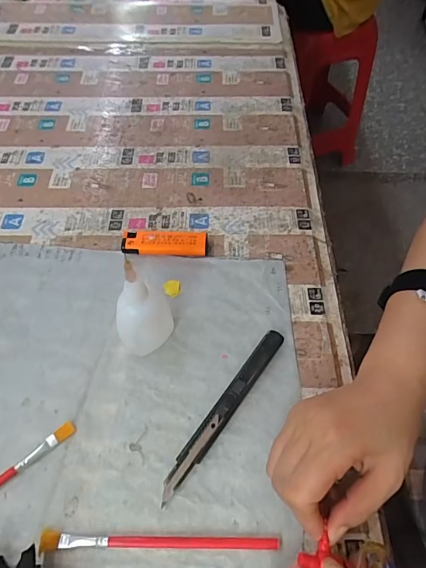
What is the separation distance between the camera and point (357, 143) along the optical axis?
1.493m

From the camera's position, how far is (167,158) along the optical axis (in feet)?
1.499

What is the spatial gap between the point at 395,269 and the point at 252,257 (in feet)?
3.249

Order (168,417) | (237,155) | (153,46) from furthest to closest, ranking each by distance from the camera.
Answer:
1. (153,46)
2. (237,155)
3. (168,417)

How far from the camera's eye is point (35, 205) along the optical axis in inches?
16.63

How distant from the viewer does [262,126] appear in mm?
485

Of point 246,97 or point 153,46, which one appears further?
point 153,46

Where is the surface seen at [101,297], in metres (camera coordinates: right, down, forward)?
(-0.101, 0.013, 0.364)

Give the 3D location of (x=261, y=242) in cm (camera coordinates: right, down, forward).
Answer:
(4.7, -4.1, 39.1)

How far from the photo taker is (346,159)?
1488 mm

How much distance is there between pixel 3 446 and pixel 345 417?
0.784 feet

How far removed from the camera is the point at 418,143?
1537 millimetres

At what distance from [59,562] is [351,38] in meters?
1.308

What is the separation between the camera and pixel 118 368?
0.325 m

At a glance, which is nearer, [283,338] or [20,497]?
[20,497]

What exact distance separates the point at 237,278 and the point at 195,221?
0.081 meters

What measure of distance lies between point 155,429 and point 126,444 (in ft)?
0.075

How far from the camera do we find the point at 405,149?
4.983 ft

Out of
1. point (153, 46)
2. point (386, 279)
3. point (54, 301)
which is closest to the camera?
point (54, 301)

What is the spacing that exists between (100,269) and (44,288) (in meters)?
0.053

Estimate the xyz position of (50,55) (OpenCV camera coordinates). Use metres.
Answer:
(-0.229, -0.323, 0.567)

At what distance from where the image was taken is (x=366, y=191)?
4.604 feet

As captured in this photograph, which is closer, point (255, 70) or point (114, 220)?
point (114, 220)
